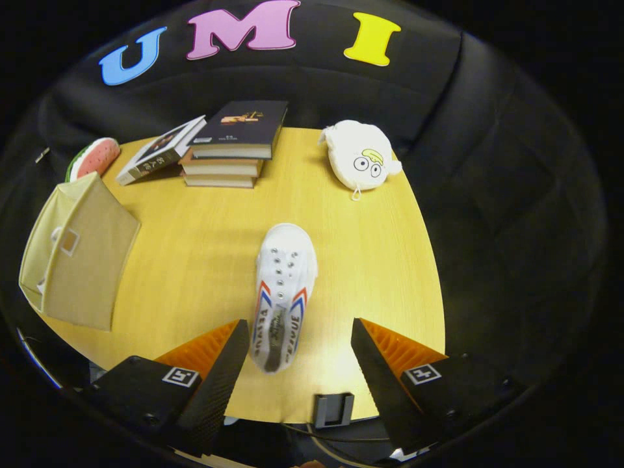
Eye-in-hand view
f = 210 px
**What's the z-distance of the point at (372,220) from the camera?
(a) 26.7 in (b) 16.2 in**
b

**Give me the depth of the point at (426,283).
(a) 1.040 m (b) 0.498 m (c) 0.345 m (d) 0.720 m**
c

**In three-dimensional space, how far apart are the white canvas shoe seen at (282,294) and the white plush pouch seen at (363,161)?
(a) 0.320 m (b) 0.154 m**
a

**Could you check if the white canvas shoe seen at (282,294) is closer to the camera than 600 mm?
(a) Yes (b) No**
a

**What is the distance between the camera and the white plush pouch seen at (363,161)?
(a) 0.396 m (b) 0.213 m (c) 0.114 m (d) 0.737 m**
a

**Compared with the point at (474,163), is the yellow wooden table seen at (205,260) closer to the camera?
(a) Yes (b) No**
a

